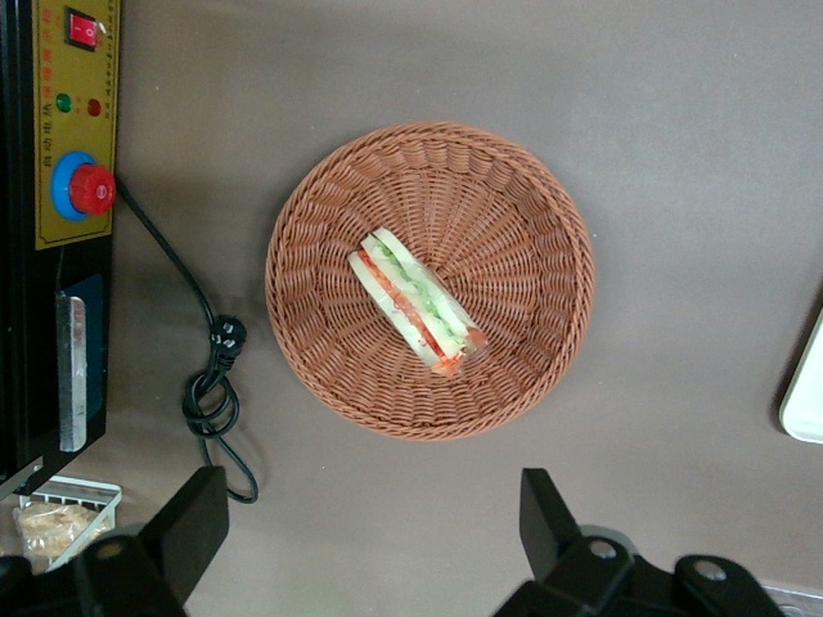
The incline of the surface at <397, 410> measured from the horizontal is 58°.
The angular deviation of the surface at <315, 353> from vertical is 30°.
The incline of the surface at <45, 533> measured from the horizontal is 4°.
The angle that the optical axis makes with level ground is 73°.
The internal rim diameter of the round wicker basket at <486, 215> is 27 centimeters.
